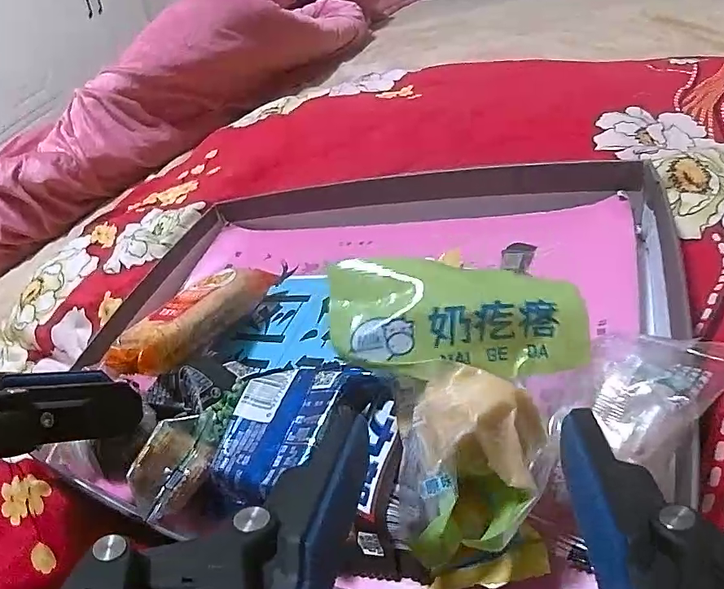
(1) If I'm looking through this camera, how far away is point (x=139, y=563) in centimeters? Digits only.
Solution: 7.0
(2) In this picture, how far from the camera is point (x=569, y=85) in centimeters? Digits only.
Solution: 43.1
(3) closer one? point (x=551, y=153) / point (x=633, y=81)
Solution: point (x=551, y=153)
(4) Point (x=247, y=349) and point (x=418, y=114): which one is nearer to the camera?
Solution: point (x=247, y=349)
